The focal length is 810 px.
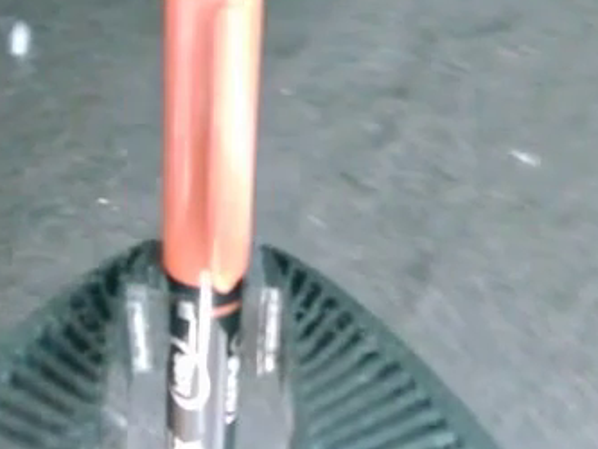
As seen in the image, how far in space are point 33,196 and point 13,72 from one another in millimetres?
27

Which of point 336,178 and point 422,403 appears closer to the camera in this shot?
point 422,403

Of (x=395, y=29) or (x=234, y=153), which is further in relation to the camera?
(x=395, y=29)

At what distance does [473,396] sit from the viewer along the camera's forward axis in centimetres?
20.3

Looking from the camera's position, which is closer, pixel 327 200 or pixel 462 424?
pixel 462 424

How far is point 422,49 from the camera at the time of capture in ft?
0.569

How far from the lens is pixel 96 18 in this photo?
162 mm

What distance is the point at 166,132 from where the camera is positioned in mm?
123

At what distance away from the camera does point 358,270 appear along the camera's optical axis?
0.618 ft

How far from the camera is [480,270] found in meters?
0.192

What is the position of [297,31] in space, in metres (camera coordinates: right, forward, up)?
(0.000, 0.168, 0.041)

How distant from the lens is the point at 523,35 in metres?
0.175

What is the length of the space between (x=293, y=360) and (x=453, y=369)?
9.7cm

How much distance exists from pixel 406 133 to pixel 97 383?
0.098 meters

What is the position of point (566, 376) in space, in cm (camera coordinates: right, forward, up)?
(6.5, 20.5, -3.6)

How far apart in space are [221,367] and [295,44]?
0.236 feet

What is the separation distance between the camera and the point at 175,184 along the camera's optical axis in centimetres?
12.3

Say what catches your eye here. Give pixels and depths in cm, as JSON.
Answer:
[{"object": "red cap", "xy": [212, 119], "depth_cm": 11.7}]
